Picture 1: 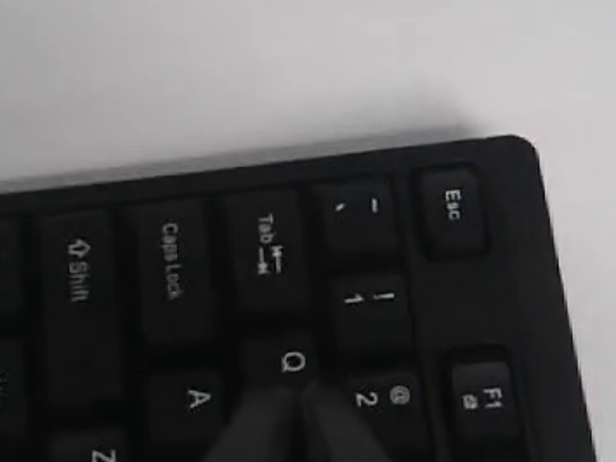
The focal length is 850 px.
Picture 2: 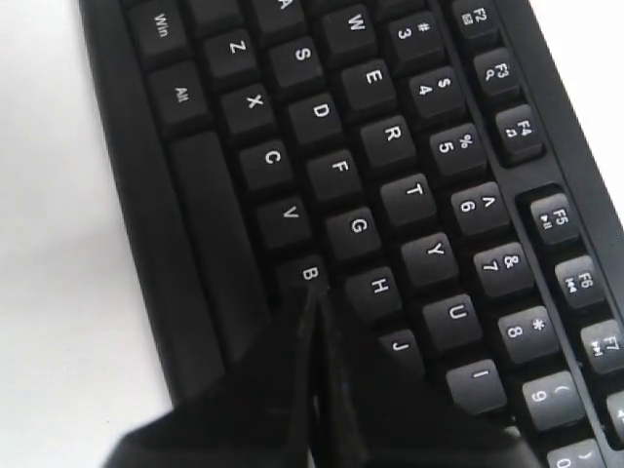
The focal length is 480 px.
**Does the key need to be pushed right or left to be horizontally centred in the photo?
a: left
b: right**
a

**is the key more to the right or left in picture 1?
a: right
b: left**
b

